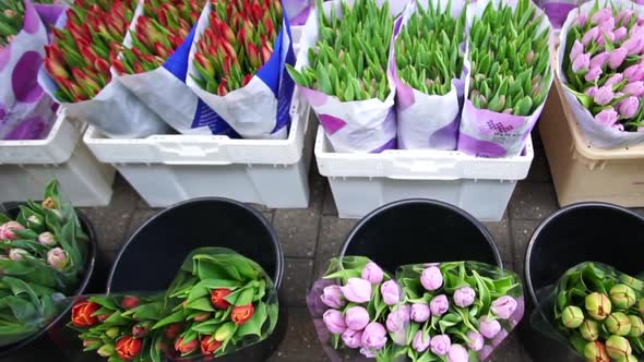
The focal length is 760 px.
Tell me the distance from the camera to the point at (10,254).
(a) 1.2 meters (b) 0.7 meters
(a)
depth of the white plastic crate at (213,166)
(a) 1.5 meters (b) 2.3 meters
(a)
Tell me the distance from the camera to the point at (1,156).
(a) 7.3 meters (b) 2.5 meters (c) 4.3 meters (d) 1.5 meters
(d)
Let me check the distance from the white plastic crate at (213,166) to the white paper wrapper at (173,92).
(a) 0.2 meters (b) 0.3 meters
(a)
How far do you reckon the point at (628,69) is from the black plastic bucket at (420,236)?
(a) 0.7 meters (b) 0.2 meters (c) 0.3 meters (d) 0.4 meters
(d)
